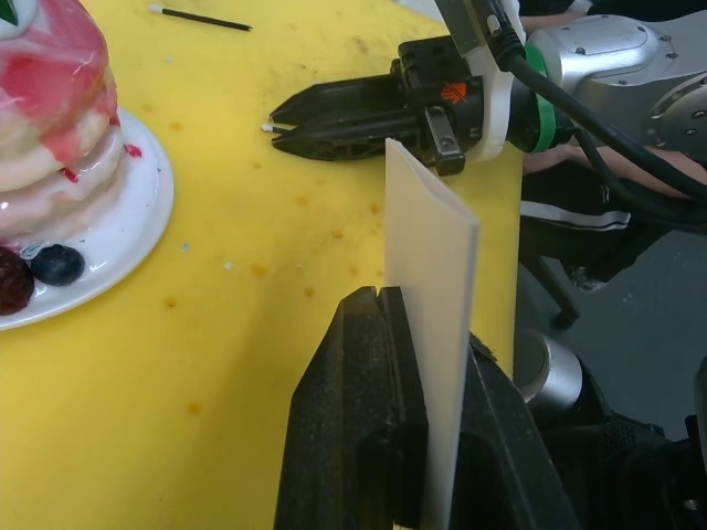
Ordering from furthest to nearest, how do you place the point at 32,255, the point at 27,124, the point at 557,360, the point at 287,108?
the point at 557,360, the point at 287,108, the point at 32,255, the point at 27,124

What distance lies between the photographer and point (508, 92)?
19.7 cm

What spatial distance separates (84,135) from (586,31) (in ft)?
0.732

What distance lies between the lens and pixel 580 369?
350 mm

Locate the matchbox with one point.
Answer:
[430, 276]

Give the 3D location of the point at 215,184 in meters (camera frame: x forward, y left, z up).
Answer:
(0.184, 0.058, 0.031)

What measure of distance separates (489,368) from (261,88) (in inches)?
8.21

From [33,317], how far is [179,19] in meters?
0.202

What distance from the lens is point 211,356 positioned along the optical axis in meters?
0.140

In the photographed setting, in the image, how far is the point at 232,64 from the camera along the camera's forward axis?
0.238 metres

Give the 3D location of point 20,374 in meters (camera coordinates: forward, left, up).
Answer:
(0.121, 0.093, -0.033)

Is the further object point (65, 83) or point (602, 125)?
point (602, 125)

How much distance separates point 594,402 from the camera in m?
0.330

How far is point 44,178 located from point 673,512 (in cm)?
32.2

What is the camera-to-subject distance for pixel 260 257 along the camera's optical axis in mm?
169

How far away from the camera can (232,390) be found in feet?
0.445

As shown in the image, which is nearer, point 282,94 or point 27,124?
point 27,124

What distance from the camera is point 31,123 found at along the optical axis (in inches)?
4.23
